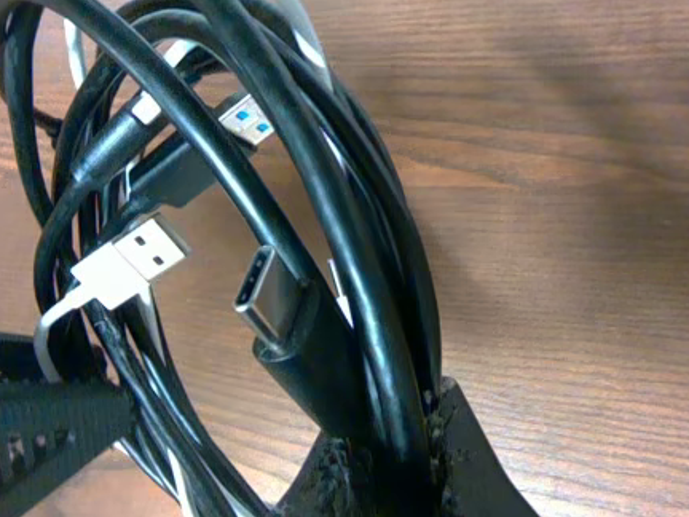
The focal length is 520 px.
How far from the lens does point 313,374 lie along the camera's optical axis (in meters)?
0.08

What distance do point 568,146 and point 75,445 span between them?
0.27 meters

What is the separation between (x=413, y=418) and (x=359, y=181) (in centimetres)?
4.2

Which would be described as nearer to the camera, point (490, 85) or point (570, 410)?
point (570, 410)

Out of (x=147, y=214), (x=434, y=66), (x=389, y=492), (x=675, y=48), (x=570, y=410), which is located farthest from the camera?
(x=434, y=66)

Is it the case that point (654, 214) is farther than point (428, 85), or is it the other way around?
point (428, 85)

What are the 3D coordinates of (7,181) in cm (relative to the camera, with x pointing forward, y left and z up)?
(44.1, 27.4, 6.3)

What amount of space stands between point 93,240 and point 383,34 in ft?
0.89

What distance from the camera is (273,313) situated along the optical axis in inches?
3.07

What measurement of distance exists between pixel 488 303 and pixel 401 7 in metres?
0.21

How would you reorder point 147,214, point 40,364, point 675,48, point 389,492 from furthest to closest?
1. point 675,48
2. point 40,364
3. point 147,214
4. point 389,492

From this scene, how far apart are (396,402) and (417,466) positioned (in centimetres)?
1.0

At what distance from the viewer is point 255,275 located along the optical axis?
0.262 feet

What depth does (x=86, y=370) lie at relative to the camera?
158mm

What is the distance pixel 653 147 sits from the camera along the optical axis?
0.27m

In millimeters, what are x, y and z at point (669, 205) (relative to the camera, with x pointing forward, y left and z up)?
(254, -169, 28)

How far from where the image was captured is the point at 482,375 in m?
0.27

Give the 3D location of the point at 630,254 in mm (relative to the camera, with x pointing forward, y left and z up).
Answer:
(255, -148, 2)

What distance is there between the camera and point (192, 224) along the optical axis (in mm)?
361

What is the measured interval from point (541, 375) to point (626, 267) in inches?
2.79

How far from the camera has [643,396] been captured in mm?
237

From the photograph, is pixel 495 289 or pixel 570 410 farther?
pixel 495 289

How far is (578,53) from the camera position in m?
0.29
